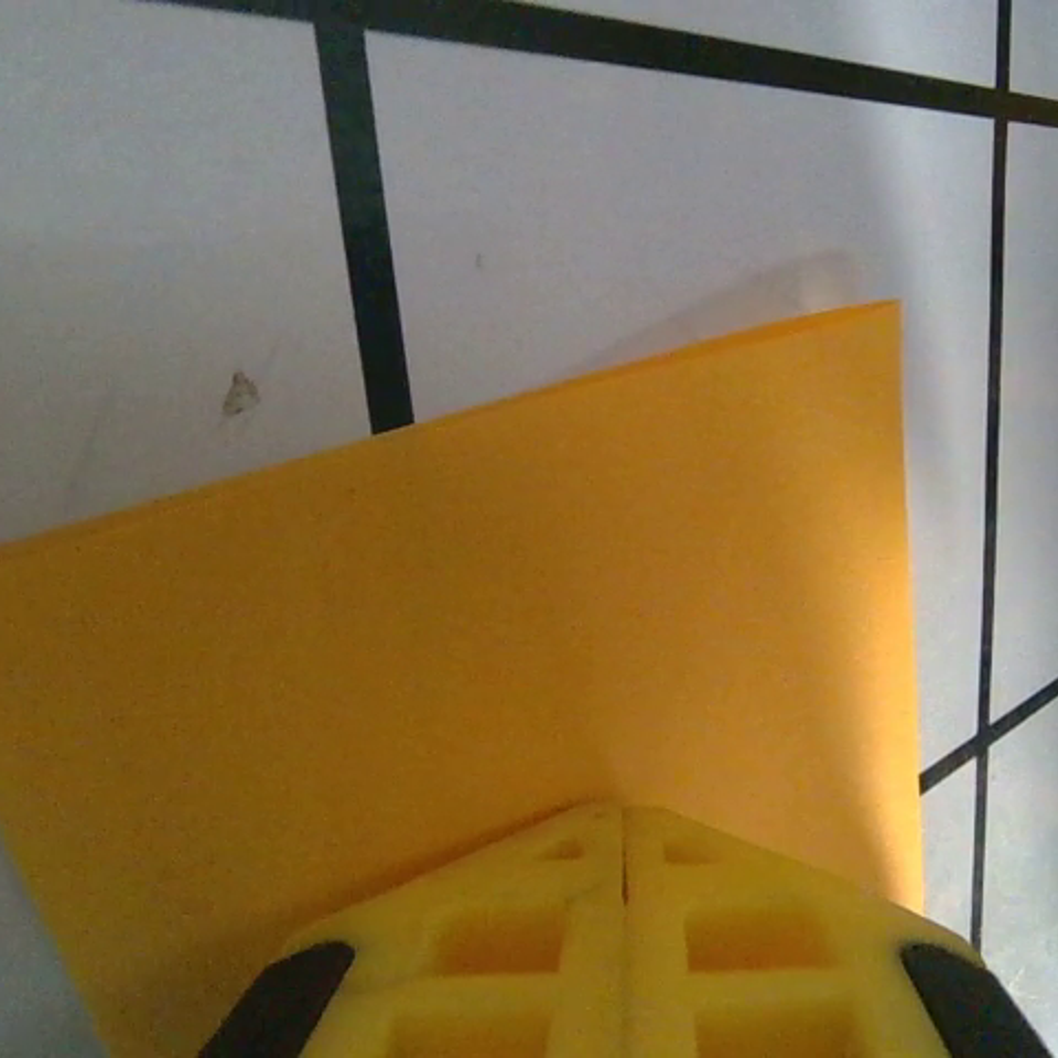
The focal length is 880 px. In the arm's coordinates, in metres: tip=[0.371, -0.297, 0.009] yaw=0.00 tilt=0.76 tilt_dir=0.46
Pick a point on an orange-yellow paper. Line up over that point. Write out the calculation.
Orange-yellow paper: pixel (247, 699)
Where the gripper would land: (606, 847)
Error right in the image ≈ -0.037 m
Error up in the image ≈ 0.026 m
Image right, in the arm's axes = (cos(yaw), sin(yaw)) = (cos(0.00), sin(0.00)) = (1.000, 0.000)
Image up, in the arm's axes = (-sin(yaw), cos(yaw)) = (0.000, 1.000)
Move = error right × image right + error up × image up = -0.037 × (1.000, 0.000) + 0.026 × (0.000, 1.000) = (-0.037, 0.026) m
Target = tip + move = (0.371, -0.297) + (-0.037, 0.026) = (0.334, -0.271) m
Length of the move = √((-0.037)² + 0.026²) = 0.045 m
Already lined up (within 0.02 m)? 0.045 ≥ 0.02, so no
